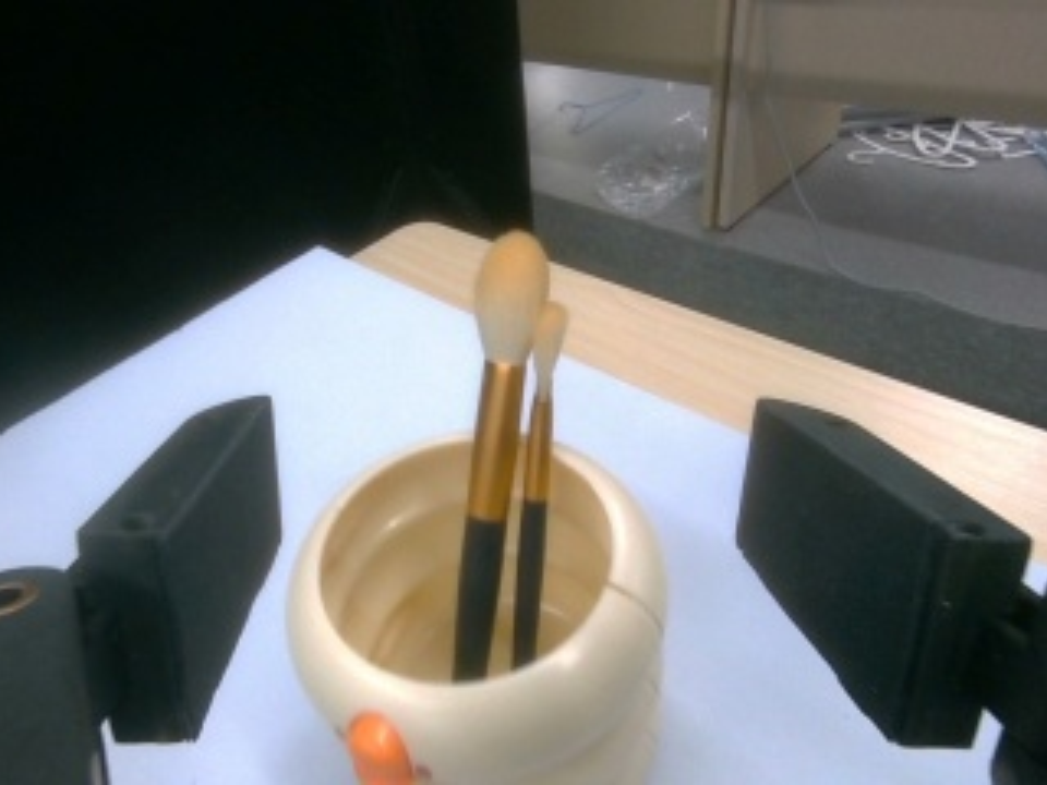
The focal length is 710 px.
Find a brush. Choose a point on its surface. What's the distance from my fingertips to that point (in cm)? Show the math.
Where the fingertips would meet: at (500, 434), depth ≈ 11.2 cm
Brush: at (508, 286), depth ≈ 18.1 cm
Forward = object depth - fingertip depth = 18.1 - 11.2 = 6.9 cm
Right of the fingertips ≈ 0.8 cm
Down from the fingertips ≈ -3.4 cm
Total distance = √(forward² + right² + down²) = √(6.9² + 0.8² + (-3.4)²) = 7.7 cm
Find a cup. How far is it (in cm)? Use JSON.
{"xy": [554, 721], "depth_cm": 15.9}
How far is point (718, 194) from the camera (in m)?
1.562
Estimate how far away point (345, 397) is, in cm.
39.9
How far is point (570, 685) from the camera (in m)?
0.159
